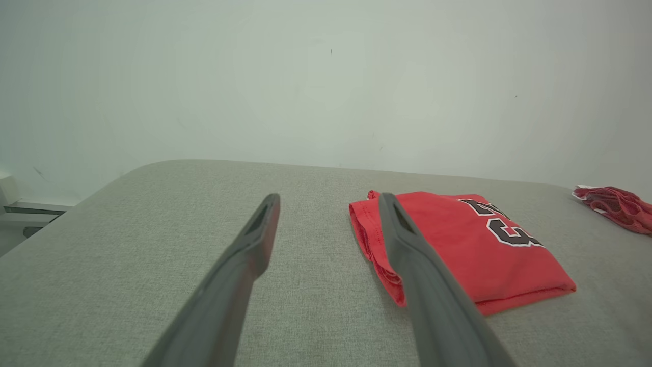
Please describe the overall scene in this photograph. A folded red garment with dark, white-edged numbering lies on a grey-green surface, and another bundle of red fabric rests near the right edge. Two gripper fingers extend into view from the bottom, and a plain pale wall stands in the background.
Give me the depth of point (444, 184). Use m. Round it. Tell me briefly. It's about 0.48m away.
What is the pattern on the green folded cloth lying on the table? The folded cloth is red, not green.
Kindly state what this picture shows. The picture shows a gripper's two fingers in front of a folded red garment on a plain surface, with more red fabric at the far right.
